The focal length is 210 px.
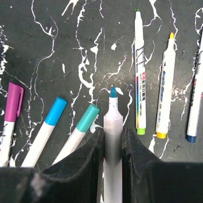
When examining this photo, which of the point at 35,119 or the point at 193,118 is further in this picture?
the point at 35,119

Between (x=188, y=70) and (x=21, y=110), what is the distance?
189mm

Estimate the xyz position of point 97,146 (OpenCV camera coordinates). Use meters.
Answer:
(-0.002, 0.023, 0.104)

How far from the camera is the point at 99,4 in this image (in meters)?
0.225

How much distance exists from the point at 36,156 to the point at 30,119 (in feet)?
0.136

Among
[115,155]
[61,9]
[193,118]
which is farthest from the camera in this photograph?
[61,9]

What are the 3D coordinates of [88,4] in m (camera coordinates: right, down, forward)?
(-0.013, -0.103, 0.227)

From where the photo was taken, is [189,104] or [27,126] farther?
[27,126]

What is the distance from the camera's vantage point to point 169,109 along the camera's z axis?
21.3cm

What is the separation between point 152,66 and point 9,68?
0.157 m

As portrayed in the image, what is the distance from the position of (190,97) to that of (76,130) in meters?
0.129

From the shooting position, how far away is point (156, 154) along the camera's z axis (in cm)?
22.6

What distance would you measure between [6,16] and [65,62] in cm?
8.0

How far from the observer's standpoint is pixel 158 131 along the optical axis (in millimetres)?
216

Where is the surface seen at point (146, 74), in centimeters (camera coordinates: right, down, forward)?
(4.9, -3.0, 22.3)

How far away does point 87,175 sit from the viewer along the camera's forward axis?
0.067 m

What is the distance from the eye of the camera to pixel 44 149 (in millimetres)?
241

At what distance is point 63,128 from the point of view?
0.237m

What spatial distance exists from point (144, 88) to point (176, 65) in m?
0.045

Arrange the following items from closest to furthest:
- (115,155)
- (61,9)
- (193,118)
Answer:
(115,155), (193,118), (61,9)

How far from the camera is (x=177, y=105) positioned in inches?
8.66

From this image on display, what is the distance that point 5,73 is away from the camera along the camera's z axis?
9.52 inches
